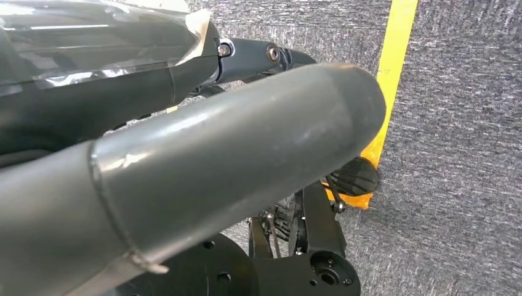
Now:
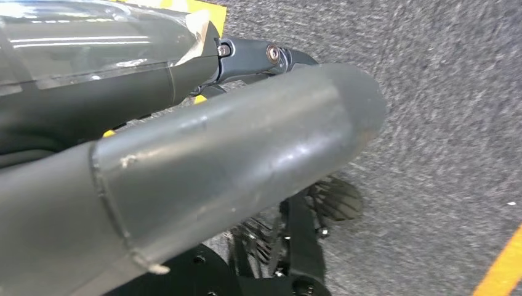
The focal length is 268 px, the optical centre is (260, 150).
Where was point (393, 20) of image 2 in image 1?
out of view
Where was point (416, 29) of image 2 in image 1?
out of view
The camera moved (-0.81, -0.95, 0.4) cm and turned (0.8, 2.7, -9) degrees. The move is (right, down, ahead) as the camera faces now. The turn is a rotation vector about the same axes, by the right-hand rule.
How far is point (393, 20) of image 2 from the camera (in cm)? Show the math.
Match in image 1: out of view, so can't triangulate
Depth by eye ≈ 55.2 cm
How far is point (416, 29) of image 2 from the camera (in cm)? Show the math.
Match in image 1: out of view, so can't triangulate
Depth by eye ≈ 53.9 cm
